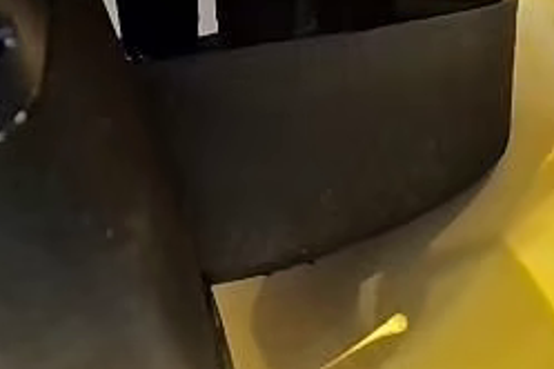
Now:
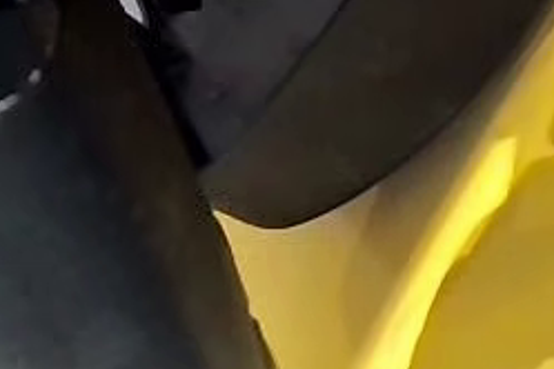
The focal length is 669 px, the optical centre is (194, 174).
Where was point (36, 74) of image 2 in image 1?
on the gripper
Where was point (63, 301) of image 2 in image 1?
on the gripper
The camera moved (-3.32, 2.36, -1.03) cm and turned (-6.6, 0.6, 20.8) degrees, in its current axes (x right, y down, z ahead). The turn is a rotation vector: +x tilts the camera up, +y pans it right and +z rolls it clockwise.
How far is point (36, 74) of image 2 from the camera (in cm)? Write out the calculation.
Same point in image 1: it moves with the camera, so can't triangulate
Depth by eye ≈ 5.3 cm
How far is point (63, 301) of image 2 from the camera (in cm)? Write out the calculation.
Same point in image 1: it moves with the camera, so can't triangulate
Depth by eye ≈ 6.2 cm
